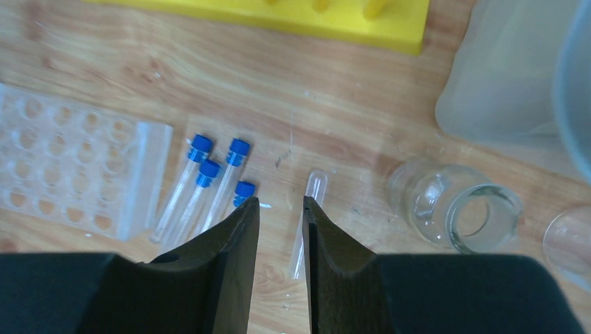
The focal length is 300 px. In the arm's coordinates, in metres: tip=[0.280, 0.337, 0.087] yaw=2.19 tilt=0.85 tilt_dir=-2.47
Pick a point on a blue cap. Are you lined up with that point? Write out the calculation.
Blue cap: at (202, 144)
Spot straight below the gripper: (290, 191)
Offset right in the picture ~ -0.058 m
Offset up in the picture ~ 0.032 m
Picture right, in the arm's axes = (cos(yaw), sin(yaw)) = (cos(2.19), sin(2.19)) = (-0.580, 0.814)
Picture up, in the arm's axes = (-sin(yaw), cos(yaw)) = (-0.814, -0.580)
Move = offset right * picture right + offset up * picture up = -0.058 * (-0.580, 0.814) + 0.032 * (-0.814, -0.580) = (0.008, -0.066) m
Goal = tip + move = (0.280, 0.337) + (0.008, -0.066) = (0.288, 0.271) m
Length of the move = sqrt(0.008**2 + (-0.066)**2) = 0.066 m
Lined up (within 0.02 m)? 0.066 >= 0.02, so no
